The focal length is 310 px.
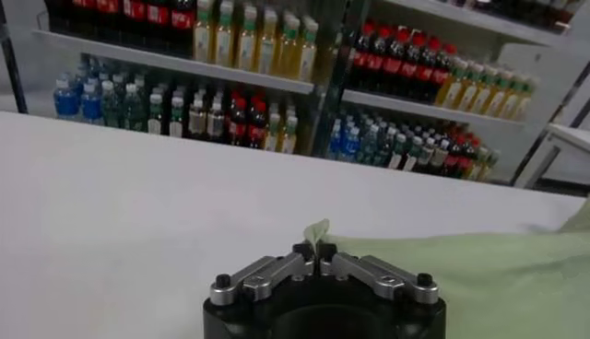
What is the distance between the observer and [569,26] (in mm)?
1198

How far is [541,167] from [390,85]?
186.3 centimetres

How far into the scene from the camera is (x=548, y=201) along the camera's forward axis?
54.4 cm

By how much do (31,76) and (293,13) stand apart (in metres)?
0.946

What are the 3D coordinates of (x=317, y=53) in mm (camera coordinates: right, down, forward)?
(81, -436, 1099)

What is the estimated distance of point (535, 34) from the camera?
1.172 meters

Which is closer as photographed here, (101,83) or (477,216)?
(477,216)

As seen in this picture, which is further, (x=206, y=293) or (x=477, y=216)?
(x=477, y=216)

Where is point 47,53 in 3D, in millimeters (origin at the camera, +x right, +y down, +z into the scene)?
(-882, -429, 1072)

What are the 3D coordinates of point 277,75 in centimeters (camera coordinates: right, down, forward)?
(-6.3, -35.9, 110.9)

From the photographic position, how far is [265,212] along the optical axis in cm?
33.6

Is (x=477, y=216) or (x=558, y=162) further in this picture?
(x=558, y=162)

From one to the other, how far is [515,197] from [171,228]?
0.556 meters

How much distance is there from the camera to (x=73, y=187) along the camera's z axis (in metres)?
0.297

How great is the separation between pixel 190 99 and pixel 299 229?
101.2 cm

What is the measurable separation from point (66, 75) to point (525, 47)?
6.363ft

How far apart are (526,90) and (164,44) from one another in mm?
1457

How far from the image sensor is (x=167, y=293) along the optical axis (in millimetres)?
230

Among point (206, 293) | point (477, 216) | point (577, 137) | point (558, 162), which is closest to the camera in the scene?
point (206, 293)

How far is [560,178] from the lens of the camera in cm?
232.2

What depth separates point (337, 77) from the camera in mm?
1033

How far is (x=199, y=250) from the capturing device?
271 mm

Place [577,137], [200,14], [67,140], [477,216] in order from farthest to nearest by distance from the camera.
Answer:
[577,137] → [200,14] → [477,216] → [67,140]
